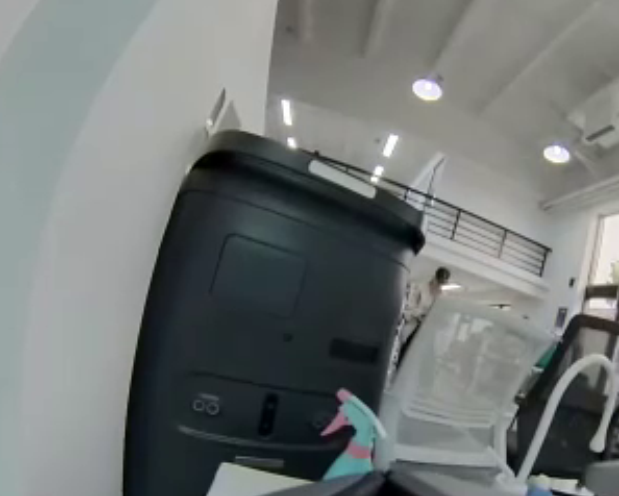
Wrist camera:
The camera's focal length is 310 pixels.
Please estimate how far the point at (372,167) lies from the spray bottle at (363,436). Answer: Looks like 6.50 metres.
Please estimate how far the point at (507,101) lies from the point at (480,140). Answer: Looks like 1.02 metres.
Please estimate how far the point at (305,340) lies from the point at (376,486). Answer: Looks like 0.51 metres.
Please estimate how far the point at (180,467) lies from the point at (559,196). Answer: Looks like 7.35 metres.
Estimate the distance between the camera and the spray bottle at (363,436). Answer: 0.34 metres, roughly.
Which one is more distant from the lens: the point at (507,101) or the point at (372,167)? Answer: Looks like the point at (372,167).
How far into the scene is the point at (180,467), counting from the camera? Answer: Its depth is about 0.49 metres.
